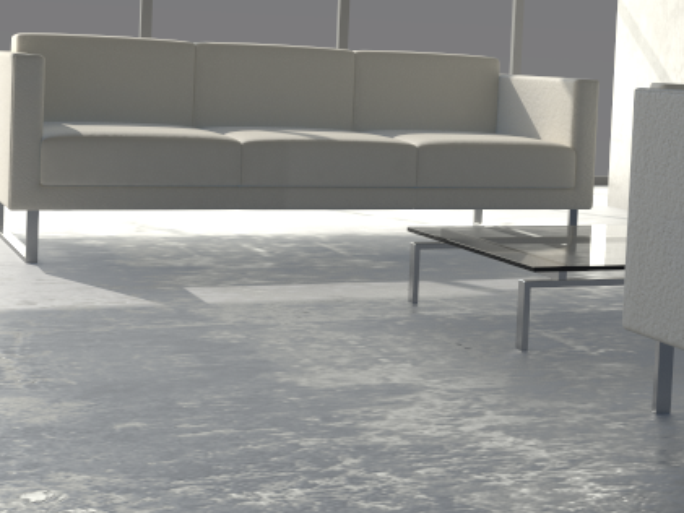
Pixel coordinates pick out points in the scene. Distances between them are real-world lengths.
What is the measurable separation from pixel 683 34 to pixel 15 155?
9.86 feet

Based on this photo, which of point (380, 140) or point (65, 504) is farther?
point (380, 140)

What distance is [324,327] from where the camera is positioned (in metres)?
3.38

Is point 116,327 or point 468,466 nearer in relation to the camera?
point 468,466

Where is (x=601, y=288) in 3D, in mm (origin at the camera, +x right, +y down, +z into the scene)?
(741, 93, 4084)

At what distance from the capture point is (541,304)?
3778 mm

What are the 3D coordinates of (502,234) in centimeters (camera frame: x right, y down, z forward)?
(41, -5, 368)

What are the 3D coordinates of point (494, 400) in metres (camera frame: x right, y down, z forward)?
(0.28, 0.27, 2.69)

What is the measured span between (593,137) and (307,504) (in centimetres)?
296

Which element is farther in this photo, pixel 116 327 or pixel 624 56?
pixel 624 56

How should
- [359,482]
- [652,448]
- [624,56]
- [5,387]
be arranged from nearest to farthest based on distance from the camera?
[359,482]
[652,448]
[5,387]
[624,56]

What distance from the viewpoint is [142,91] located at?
4856 mm

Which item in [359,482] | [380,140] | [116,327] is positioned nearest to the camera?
[359,482]

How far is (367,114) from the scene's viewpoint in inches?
202

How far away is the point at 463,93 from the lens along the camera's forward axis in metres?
5.24

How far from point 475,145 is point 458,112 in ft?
2.09

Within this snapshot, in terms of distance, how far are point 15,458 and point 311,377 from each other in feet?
2.39

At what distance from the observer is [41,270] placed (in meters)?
4.12

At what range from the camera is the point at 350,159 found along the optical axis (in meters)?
4.49

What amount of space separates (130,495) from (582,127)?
9.80 ft

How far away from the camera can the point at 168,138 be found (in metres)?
4.30

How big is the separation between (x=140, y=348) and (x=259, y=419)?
64 centimetres

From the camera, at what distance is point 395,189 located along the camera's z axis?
180 inches
